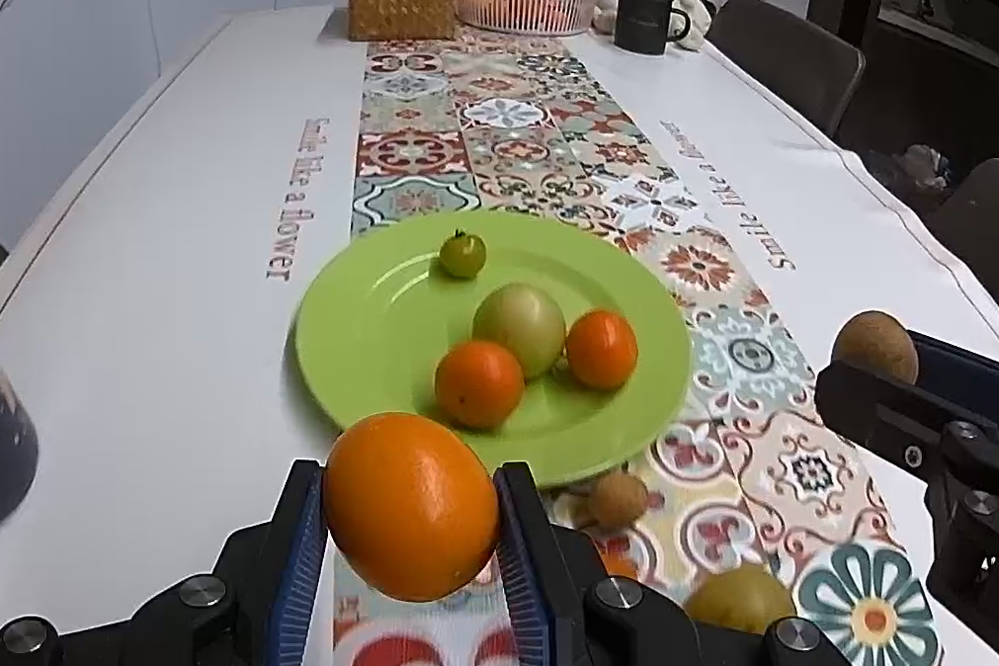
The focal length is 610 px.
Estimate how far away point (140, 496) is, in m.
0.27
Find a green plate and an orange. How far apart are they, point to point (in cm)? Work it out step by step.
Green plate: at (379, 315), depth ~ 35.3 cm
Orange: at (407, 498), depth ~ 9.6 cm
Gap in the image plane ~ 3.7 cm
Depth gap = 35.3 - 9.6 = 25.7 cm
Straight-line distance = sqrt(gap in the image plane**2 + depth gap**2) = sqrt(3.7**2 + 25.7**2) = 26.0 cm
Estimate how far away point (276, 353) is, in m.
0.34
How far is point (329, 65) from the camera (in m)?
0.74
